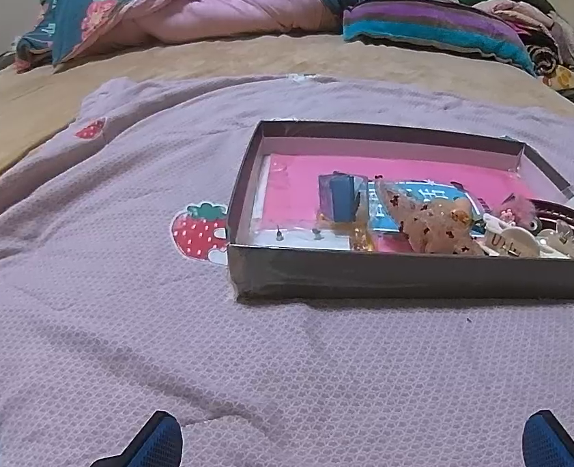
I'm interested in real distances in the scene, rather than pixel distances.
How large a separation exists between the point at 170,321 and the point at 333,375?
0.105 m

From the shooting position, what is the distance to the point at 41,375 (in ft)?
0.670

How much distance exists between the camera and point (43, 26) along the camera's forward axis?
118.5cm

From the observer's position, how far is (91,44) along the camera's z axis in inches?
43.91

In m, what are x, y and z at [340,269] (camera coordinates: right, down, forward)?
(0.032, 0.021, 0.247)

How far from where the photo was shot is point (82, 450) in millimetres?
170

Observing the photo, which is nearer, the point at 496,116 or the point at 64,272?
the point at 64,272

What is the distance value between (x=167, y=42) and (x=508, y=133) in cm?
105.9

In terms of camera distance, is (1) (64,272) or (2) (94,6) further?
(2) (94,6)

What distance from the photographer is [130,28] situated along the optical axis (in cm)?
112.8

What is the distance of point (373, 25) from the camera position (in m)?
1.127

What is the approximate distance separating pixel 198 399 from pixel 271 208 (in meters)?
0.189

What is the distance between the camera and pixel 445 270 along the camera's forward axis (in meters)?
0.245

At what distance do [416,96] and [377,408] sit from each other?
0.576m

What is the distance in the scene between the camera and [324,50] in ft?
3.360

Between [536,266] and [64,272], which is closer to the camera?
[536,266]

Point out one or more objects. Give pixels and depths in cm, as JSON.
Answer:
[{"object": "shallow dark box", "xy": [422, 278], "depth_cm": 24.9}, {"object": "small blue box", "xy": [344, 195], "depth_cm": 27.4}]

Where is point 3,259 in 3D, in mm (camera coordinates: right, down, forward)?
(-250, 10, 309)
